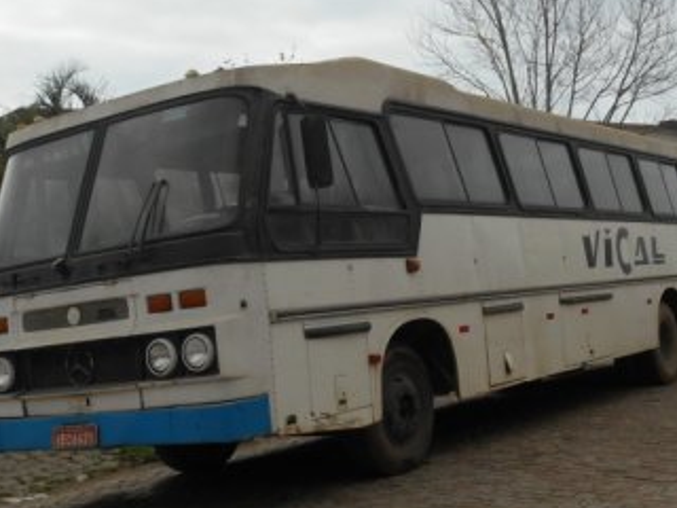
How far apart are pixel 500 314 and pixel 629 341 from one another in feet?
10.4

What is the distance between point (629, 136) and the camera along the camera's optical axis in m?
12.6

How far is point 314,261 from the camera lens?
6.73 metres

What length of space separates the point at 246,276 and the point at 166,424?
95 cm

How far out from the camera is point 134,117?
7000mm

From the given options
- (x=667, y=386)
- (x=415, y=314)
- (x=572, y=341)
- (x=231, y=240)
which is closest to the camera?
(x=231, y=240)

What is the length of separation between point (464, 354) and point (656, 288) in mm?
5007

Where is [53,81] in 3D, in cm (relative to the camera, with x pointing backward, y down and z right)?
(-2850, -453, -746)

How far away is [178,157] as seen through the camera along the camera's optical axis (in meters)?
6.68

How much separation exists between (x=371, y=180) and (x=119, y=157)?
176cm

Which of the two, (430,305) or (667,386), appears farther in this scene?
(667,386)

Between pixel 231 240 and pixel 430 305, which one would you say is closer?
pixel 231 240

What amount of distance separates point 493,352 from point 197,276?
332 centimetres

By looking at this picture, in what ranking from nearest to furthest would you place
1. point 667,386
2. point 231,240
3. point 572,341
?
point 231,240 < point 572,341 < point 667,386

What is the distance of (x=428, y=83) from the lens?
8.59m

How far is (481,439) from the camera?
30.7ft

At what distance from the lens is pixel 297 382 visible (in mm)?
6415

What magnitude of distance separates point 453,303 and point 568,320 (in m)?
2.24

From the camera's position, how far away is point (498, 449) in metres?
8.76

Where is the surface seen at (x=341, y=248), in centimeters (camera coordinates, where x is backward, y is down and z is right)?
(-702, -4, 2)

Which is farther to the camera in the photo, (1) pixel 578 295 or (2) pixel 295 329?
(1) pixel 578 295

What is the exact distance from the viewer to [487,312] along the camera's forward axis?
8.67 metres

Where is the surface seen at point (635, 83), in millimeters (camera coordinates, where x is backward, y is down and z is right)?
(-29605, -4760, 8310)
